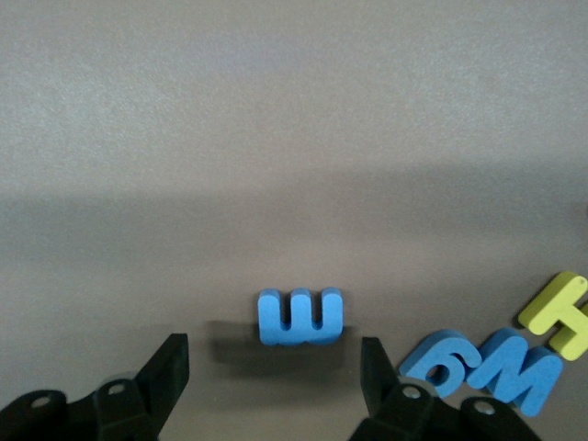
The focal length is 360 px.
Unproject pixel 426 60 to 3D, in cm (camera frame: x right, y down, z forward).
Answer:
(5.2, -6.5, 14.1)

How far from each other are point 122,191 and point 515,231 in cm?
17.1

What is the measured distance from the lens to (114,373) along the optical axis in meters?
0.17

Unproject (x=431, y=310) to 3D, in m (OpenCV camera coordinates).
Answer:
(0.061, 0.039, 0.161)

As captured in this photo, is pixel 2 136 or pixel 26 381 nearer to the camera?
pixel 2 136

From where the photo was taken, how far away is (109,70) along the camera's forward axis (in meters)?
0.14

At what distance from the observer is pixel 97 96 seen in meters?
0.14

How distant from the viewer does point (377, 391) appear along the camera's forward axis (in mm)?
123

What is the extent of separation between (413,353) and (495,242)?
0.06 m

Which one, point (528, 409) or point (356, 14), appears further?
point (528, 409)

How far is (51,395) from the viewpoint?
0.339ft

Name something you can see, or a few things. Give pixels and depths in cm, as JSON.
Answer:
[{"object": "three-pronged blue letter", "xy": [300, 317], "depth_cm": 15.5}]

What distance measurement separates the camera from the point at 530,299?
0.16 metres

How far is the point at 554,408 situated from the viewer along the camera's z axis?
0.558ft

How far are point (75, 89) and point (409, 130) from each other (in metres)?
0.14

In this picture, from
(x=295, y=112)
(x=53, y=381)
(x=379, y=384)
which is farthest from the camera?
(x=53, y=381)

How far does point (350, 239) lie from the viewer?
0.15 metres

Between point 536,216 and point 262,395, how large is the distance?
0.15 m
